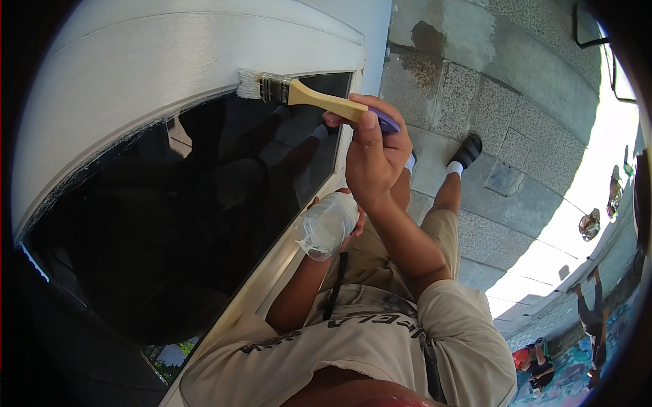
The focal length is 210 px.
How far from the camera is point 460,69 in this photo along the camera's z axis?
734 millimetres

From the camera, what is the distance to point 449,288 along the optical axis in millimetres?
281

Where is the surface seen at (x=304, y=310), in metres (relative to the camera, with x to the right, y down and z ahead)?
(-0.060, 0.244, 0.419)

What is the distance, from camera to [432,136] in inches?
39.18

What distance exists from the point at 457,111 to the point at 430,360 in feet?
3.581

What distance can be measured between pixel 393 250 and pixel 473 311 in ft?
0.564

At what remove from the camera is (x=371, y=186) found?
0.216 m

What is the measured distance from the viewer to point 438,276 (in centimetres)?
36.4

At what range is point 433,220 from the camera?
0.607 metres

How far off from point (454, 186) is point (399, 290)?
585mm

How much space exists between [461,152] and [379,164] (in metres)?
0.972

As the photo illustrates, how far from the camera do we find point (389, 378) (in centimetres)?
14.3

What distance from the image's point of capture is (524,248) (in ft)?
3.477

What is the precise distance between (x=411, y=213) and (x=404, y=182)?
0.509 metres

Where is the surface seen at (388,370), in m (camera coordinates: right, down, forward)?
(0.057, 0.169, 0.152)

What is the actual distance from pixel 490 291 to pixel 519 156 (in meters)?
1.380

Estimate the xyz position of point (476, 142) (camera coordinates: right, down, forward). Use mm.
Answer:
(759, -312, 874)

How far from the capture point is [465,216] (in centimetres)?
117.3
